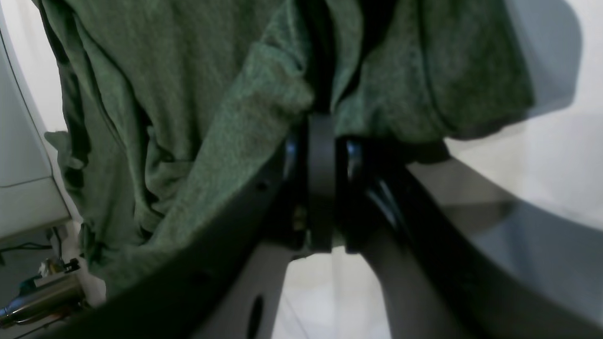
Question: From this vantage point, how far off is the surface at (430, 157)?
A) 16.3 cm
B) 8.8 cm
C) 4.8 cm
Answer: B)

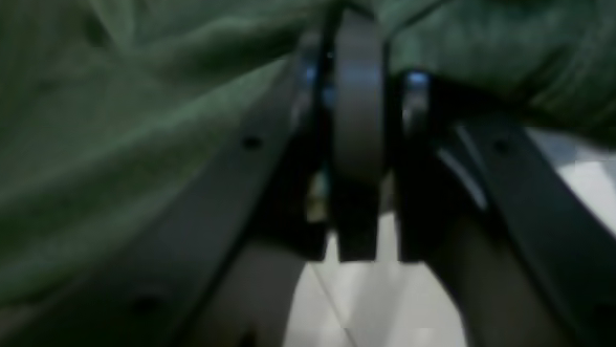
Question: From this vantage point, how far off is the surface at (326, 345)?
A) 3.1 cm
B) 6.7 cm
C) 31.6 cm
D) 14.5 cm
Answer: C)

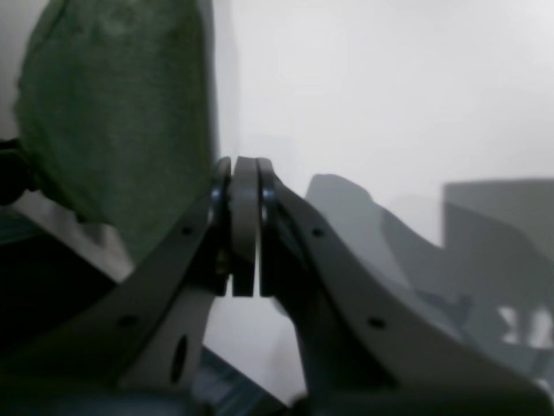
Question: From this vantage point, how far off is the surface at (543, 332)?
A) 3.4 cm
B) 6.6 cm
C) 13.1 cm
D) 26.0 cm
Answer: C)

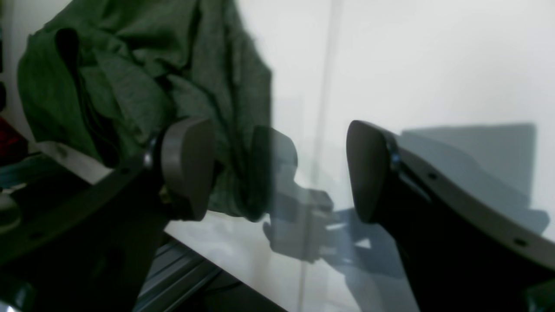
Question: From this vantage point, how far off is the surface at (224, 171)?
A) 26.6 cm
B) 16.8 cm
Answer: B)

